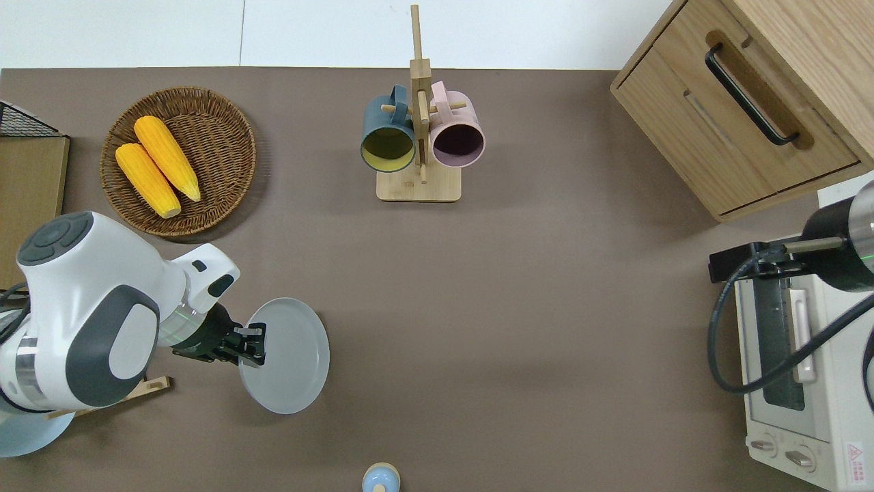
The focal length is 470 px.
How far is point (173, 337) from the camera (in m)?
0.538
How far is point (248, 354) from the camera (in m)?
0.676
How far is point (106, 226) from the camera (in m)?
0.445
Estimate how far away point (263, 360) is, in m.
0.716
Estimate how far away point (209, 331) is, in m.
0.582
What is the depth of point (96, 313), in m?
0.420
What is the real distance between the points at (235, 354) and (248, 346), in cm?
2.8
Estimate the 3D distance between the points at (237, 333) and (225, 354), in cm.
8.2
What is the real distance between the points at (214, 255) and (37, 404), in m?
0.223
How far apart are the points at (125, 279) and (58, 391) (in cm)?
10.8
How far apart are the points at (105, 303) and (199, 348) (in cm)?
17.4
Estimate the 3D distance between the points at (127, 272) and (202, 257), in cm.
12.1
